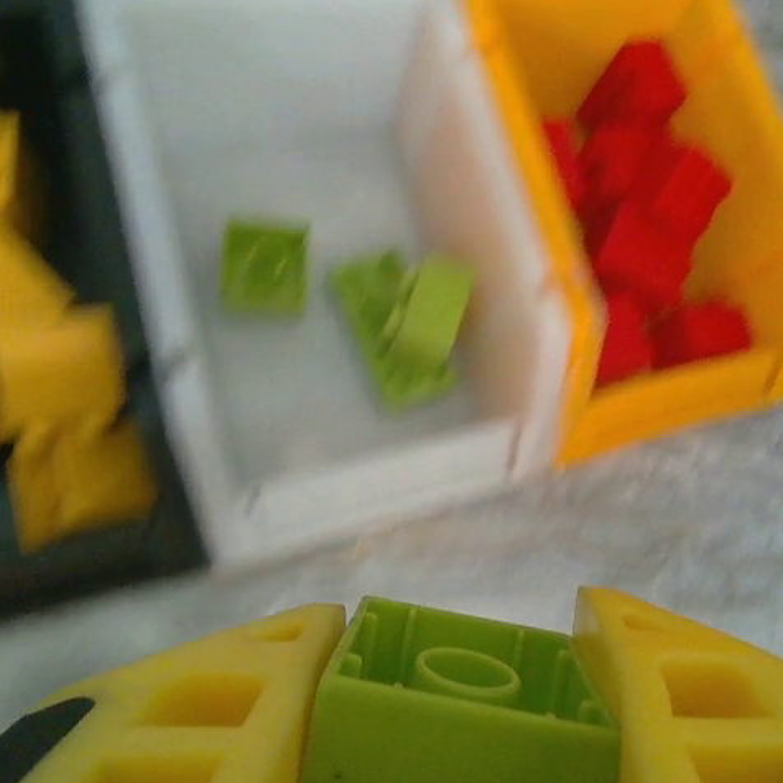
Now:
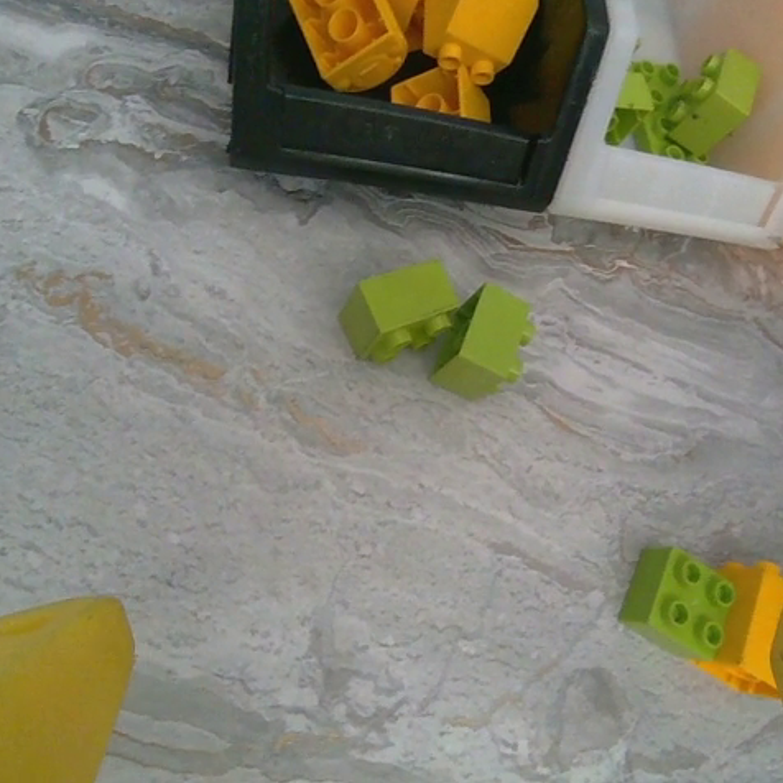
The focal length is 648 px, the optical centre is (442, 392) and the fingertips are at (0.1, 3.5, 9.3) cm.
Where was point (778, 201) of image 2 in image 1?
[522, 440]
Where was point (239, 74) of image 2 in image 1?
out of view
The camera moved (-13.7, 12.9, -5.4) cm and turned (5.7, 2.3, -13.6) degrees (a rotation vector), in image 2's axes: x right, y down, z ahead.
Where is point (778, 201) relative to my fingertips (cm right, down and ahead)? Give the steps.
Same point in image 1: (522, 440)
Lens distortion: small
With the camera's turn undone = (522, 440) rotated by (-5.7, -2.3, 13.6) degrees = (476, 519)
Shift in y = 519 − 201 = 318 px
Pixels from centre = 519 − 392 = 127 px
Depth = (focal length × move down − pixels from centre × move ahead) ÷ shift = (648 × 12.9 − 127 × (-5.4)) ÷ 318 = (8359.2 − (-685.8)) ÷ 318 = 9045 ÷ 318 = 28.4 cm
Right of the camera ≈ 14.9 cm
Down from the camera ≈ -8.5 cm
Offset = (right, down, depth) − fingertips = (14.9, -8.5, 28.4) − (0.1, 3.5, 9.3) = (14.8, -12.0, 19.1) cm
Between the fingers? no
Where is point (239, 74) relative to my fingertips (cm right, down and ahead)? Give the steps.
Same point in image 1: out of view, so can't triangulate
Depth by eye ≈ 19.6 cm
Right of the camera = (x − centre x) × depth ÷ focal length = (239 − 442) × 19.6 ÷ 648 = -6.1 cm
Down from the camera = (y − centre y) × depth ÷ focal length = (74 − 392) × 19.6 ÷ 648 = -9.6 cm
Offset = (right, down, depth) − fingertips = (-6.1, -9.6, 19.6) − (0.1, 3.5, 9.3) = (-6.2, -13.1, 10.3) cm
Between the fingers? no
